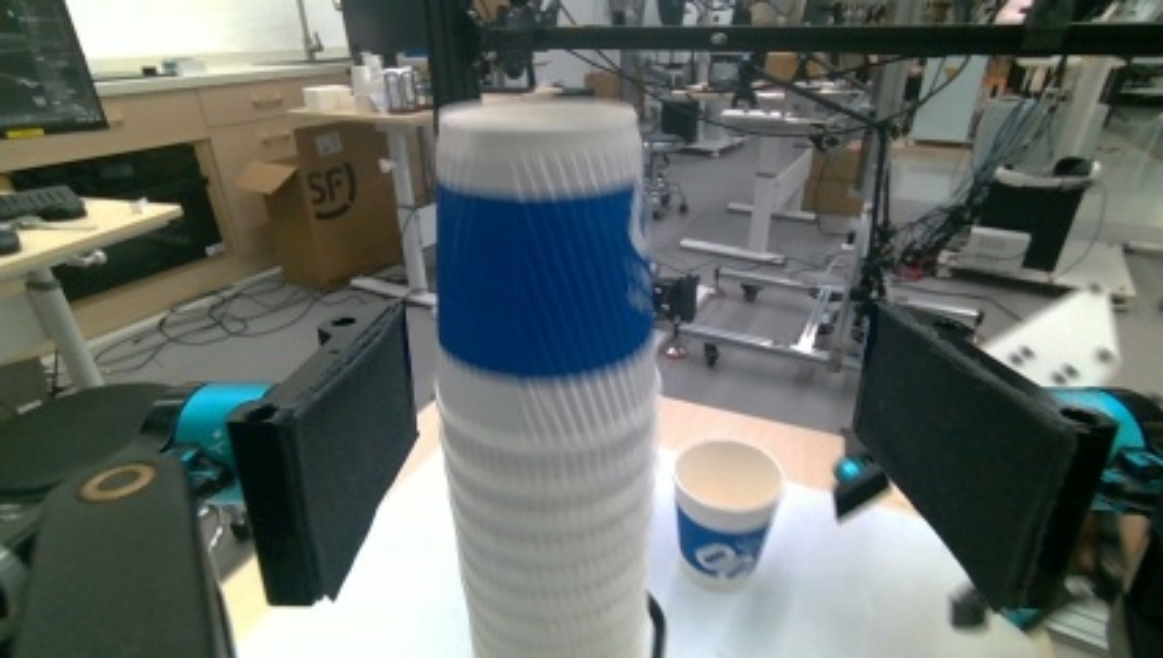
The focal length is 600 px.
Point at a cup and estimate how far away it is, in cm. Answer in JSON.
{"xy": [728, 475], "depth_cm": 43.3}
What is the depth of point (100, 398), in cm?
104.7
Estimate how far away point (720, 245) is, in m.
2.88
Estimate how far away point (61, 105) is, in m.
1.37
